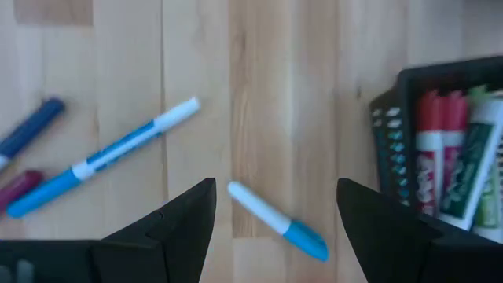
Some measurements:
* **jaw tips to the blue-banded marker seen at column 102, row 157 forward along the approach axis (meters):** 0.05
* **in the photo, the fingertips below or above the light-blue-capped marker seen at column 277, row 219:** above
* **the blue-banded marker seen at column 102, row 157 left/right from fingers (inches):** 4 left
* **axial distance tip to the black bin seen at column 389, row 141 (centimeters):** 6
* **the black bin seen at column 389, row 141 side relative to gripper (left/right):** right
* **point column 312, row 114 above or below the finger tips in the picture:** above
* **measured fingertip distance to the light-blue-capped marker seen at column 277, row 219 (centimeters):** 8
